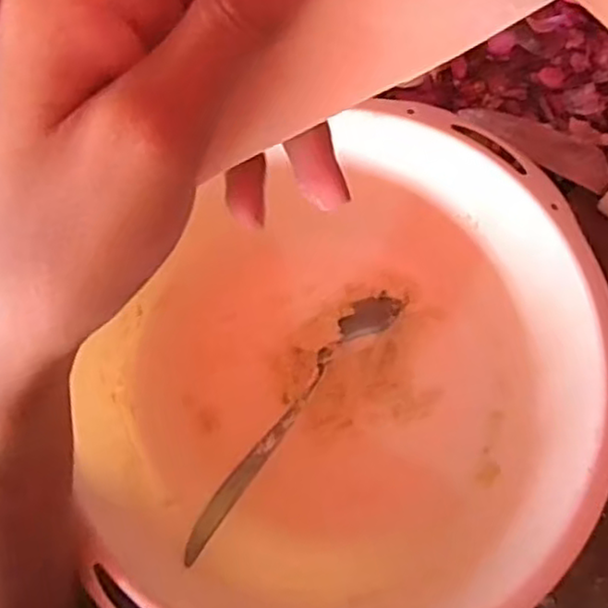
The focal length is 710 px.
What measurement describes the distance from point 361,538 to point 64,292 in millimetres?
255

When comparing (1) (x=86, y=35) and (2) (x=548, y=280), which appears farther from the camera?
(2) (x=548, y=280)

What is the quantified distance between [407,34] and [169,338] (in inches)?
10.02

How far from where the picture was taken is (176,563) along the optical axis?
12.46 inches

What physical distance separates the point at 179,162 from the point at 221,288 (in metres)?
0.26

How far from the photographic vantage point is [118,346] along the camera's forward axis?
1.138 ft

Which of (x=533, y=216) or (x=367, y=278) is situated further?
(x=367, y=278)

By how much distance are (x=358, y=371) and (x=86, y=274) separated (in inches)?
9.49

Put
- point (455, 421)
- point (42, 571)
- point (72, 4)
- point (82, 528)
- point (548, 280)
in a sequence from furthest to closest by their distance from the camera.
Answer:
point (455, 421), point (548, 280), point (82, 528), point (42, 571), point (72, 4)

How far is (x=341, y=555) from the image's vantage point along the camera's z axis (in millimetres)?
351

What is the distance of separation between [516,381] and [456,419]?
1.61 inches

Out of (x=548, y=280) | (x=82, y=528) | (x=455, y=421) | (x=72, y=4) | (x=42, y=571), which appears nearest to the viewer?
(x=72, y=4)

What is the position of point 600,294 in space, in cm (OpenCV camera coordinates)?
(12.8, -0.5, 30.6)

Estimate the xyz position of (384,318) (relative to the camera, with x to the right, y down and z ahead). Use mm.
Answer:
(44, 7, 384)

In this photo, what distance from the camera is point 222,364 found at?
1.315 ft

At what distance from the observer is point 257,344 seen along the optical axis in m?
0.41

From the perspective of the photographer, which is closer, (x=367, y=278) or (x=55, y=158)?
(x=55, y=158)

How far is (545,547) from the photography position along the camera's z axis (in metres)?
0.29

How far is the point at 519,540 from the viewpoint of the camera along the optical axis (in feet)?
0.99

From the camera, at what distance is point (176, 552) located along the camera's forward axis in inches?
12.72

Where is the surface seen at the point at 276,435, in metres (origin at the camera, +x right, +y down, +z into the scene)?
(-0.013, 0.063, 0.351)

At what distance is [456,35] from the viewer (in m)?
0.17

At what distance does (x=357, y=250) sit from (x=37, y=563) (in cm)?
23.4
